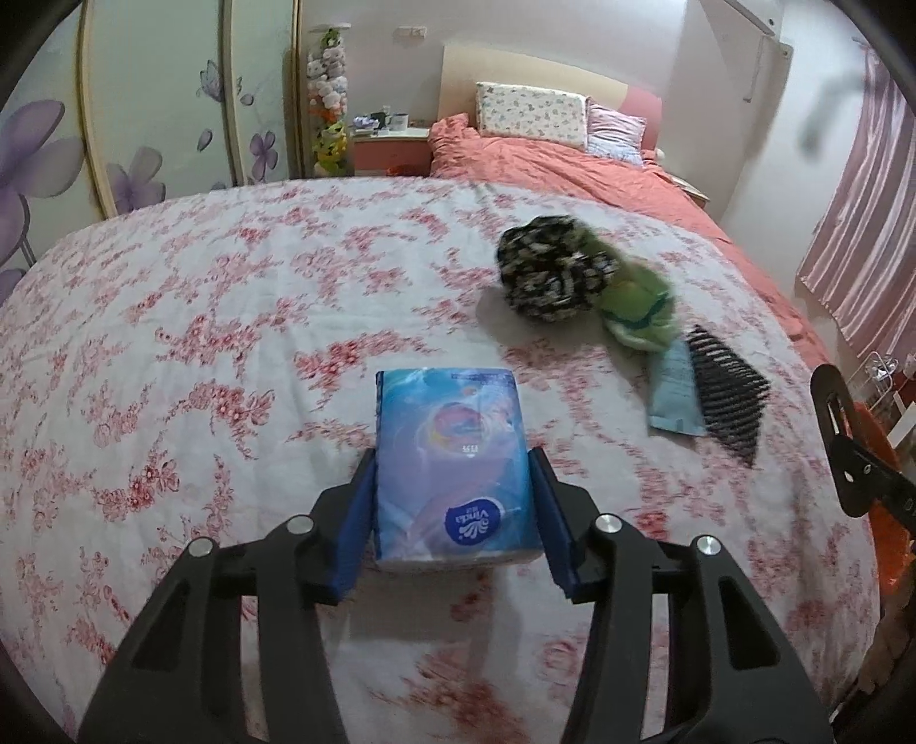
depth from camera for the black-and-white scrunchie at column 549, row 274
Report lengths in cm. ~19.2 centimetres
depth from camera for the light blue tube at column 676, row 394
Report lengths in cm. ~17.1 centimetres
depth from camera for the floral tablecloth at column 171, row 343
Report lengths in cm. ~16.9 centimetres
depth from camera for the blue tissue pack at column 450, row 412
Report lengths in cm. ~11.5 centimetres
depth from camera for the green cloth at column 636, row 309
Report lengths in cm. ~19.1 centimetres
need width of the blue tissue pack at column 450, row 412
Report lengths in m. ~0.048 metres
